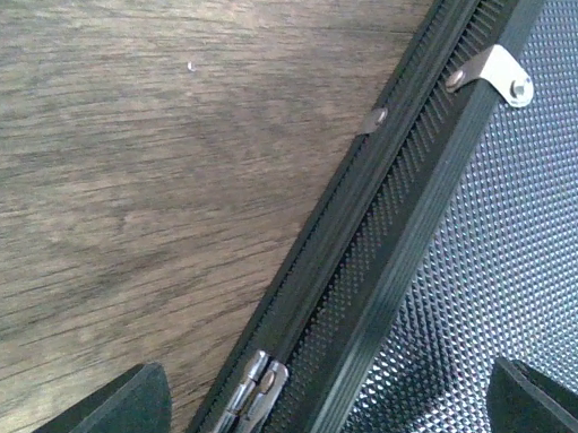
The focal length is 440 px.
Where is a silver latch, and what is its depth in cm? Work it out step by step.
Position in the image: (494, 65)
Endpoints: (463, 66), (531, 81)
Apparent size = √((531 - 463)² + (81 - 66)²) = 70 px
Physical size ≈ 1.8 cm
Depth = focal length × physical size / apparent size = 440 × 1.8 / 70 = 11.3 cm
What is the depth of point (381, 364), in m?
0.096
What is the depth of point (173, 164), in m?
0.135
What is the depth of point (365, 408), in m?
0.094
